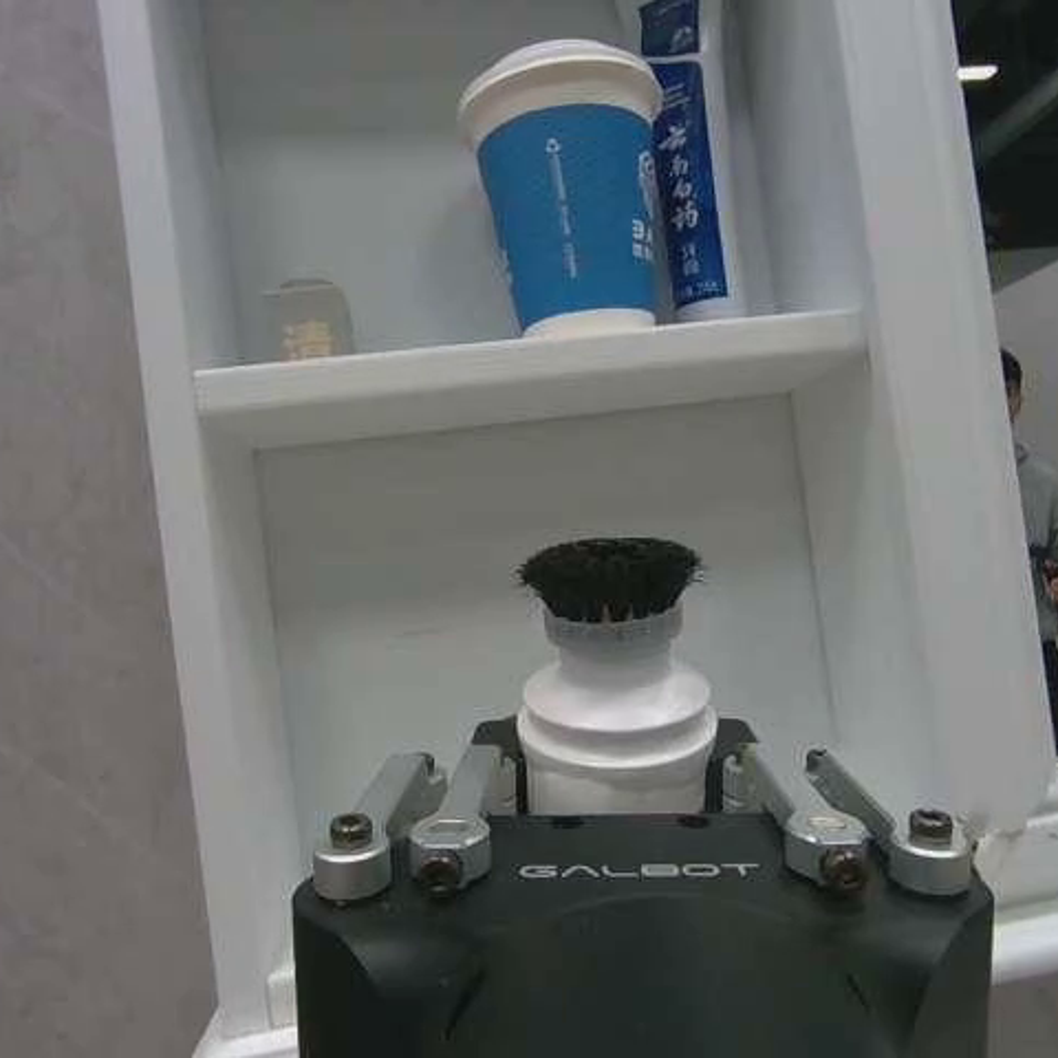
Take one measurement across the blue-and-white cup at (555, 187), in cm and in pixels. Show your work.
Real size ~ 6.9 cm
Opposite edges: (486, 187), (653, 187)
Size in pixels = 653 - 486 = 167 px
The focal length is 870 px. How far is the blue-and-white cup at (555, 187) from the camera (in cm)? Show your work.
Distance = focal length * real size / size in pixels = 870 * 6.9 / 167 = 35.9 cm
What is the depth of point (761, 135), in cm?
40.4
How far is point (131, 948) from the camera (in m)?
0.39
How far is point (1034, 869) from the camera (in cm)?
32.2
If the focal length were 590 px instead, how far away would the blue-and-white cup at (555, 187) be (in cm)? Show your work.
Distance = focal length * real size / size in pixels = 590 * 6.9 / 167 = 24.4 cm
